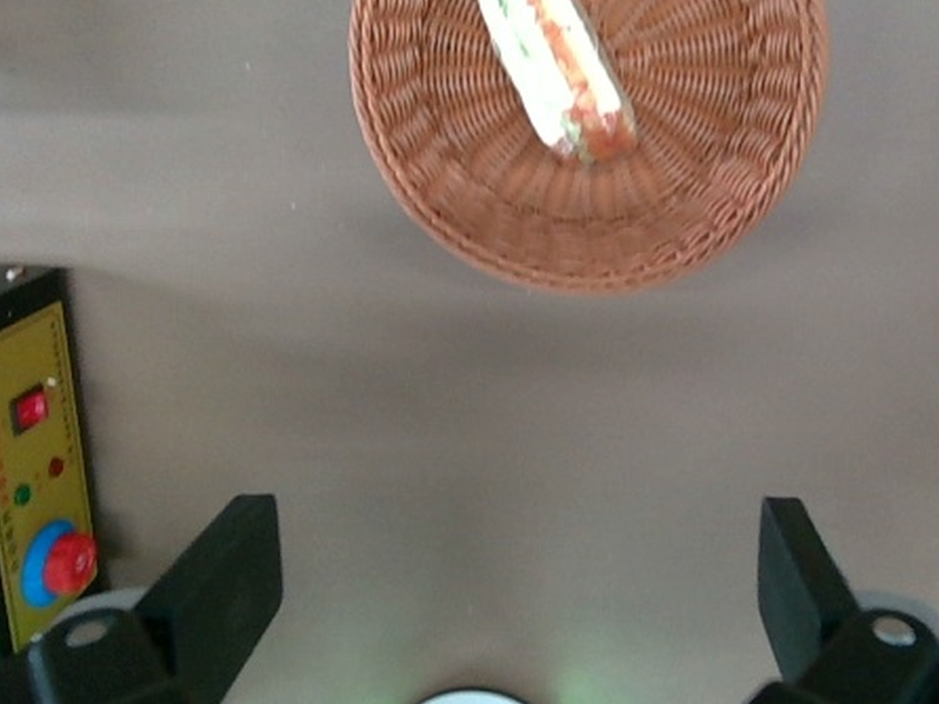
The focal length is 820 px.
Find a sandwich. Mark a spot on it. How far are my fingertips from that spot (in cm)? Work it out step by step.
Where the fingertips would meet: at (526, 508), depth ~ 16.3 cm
Sandwich: at (550, 47), depth ~ 45.7 cm
Forward = object depth - fingertip depth = 45.7 - 16.3 = 29.4 cm
Right of the fingertips ~ -0.8 cm
Down from the fingertips ~ -16.4 cm
Straight-line distance = sqrt(forward**2 + right**2 + down**2) = sqrt(29.4**2 + (-0.8)**2 + (-16.4)**2) = 33.7 cm
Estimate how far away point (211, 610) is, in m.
0.121
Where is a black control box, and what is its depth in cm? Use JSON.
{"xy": [26, 468], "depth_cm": 55.0}
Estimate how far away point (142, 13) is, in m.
0.549
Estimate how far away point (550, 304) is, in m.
0.599
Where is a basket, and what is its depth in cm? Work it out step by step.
Position in the image: (718, 154)
Edge pixels: (348, 49), (826, 49)
Span in the image = 826 - 348 = 478 px
Real span ~ 29.2 cm
Depth = focal length * real span / span in the image = 820 * 29.2 / 478 = 50.1 cm
